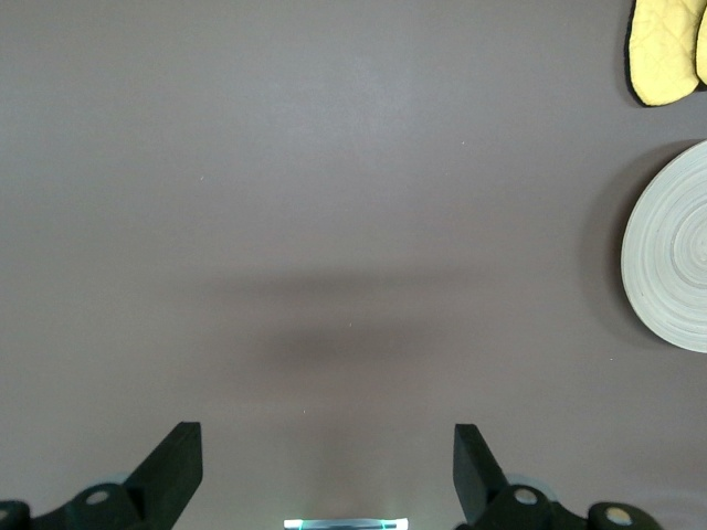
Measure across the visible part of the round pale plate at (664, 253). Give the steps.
True size: about 23.5 cm
Edge pixels: (663, 169), (663, 338)
Size in the image = 338 - 169 = 169 px
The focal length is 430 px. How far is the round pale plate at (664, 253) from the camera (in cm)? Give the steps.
Depth = focal length * true size / size in the image = 430 * 23.5 / 169 = 59.8 cm
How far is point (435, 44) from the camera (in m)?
0.53
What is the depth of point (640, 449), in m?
0.66
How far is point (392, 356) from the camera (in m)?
0.62
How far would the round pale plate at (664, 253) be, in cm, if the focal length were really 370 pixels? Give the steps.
Depth = focal length * true size / size in the image = 370 * 23.5 / 169 = 51.4 cm
